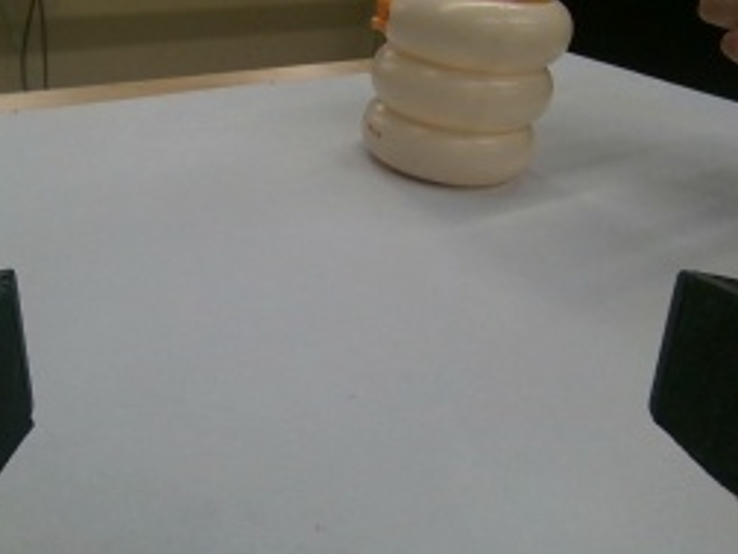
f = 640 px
The spot at pixel [165, 218] appears at a camera distance of 11.8 inches.
The scene depth at the spot at pixel [713, 153] is 19.8 inches.
Behind the spot at pixel [572, 356], at a greater camera distance, sits the spot at pixel [185, 36], by 52.1 inches.
Measured from the camera, the spot at pixel [51, 552] is 5.8 inches away.
Measured from the camera, the farther of the spot at pixel [153, 534] and the spot at pixel [446, 479] is the spot at pixel [446, 479].
The vector from the spot at pixel [165, 218] to the spot at pixel [153, 534] has a length of 6.9 inches.
